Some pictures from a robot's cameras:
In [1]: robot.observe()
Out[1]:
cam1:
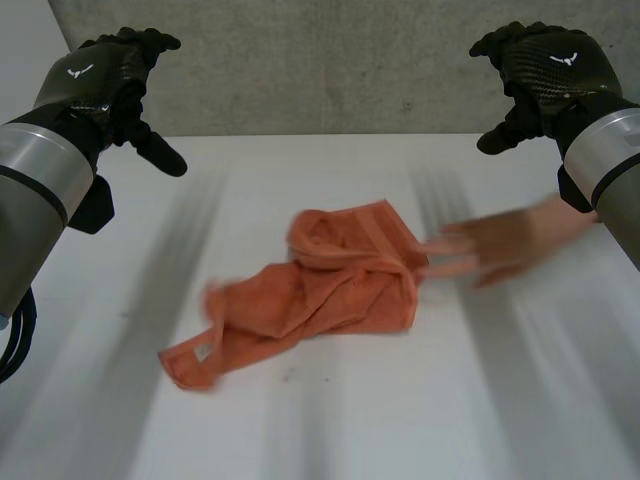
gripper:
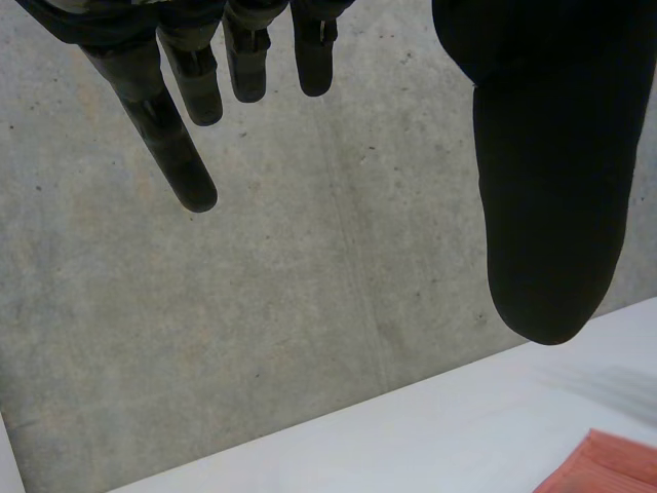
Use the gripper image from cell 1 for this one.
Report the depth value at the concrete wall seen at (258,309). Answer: 0.66 metres from the camera.
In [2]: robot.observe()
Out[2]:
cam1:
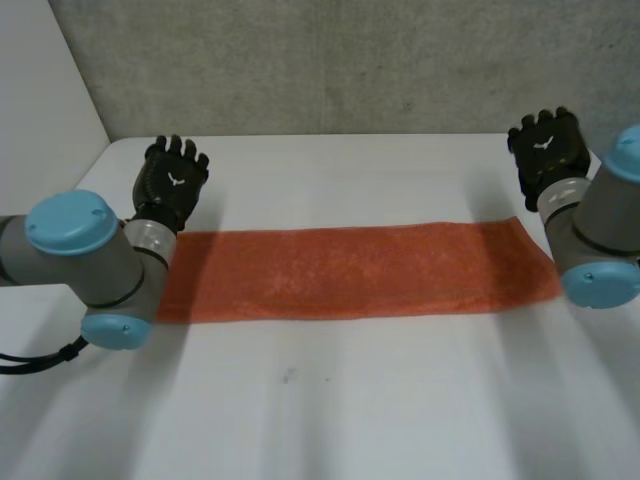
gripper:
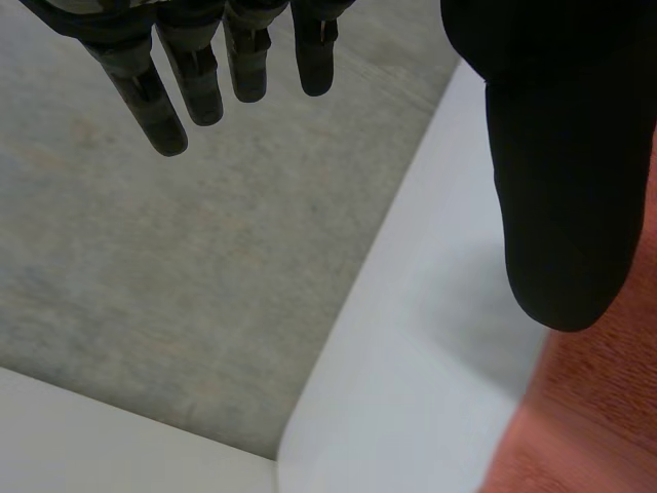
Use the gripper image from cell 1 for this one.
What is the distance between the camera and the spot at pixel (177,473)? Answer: Close to 0.61 metres.
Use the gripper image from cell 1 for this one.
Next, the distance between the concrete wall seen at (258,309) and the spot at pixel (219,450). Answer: About 0.24 metres, straight-line.
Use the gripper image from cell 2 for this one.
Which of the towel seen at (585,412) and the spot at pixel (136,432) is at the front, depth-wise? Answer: The towel seen at (585,412) is nearer the lens.
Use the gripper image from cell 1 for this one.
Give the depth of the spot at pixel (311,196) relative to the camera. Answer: Approximately 0.68 metres.
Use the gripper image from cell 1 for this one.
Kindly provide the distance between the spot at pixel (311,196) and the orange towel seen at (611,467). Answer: About 0.52 metres, straight-line.
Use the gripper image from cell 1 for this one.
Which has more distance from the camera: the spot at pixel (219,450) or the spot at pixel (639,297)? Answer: The spot at pixel (639,297) is the farther one.
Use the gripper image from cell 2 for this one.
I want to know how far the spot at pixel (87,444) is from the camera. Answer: That's 0.45 metres.
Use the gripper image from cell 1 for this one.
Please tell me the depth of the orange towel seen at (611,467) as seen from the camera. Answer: 0.40 metres from the camera.
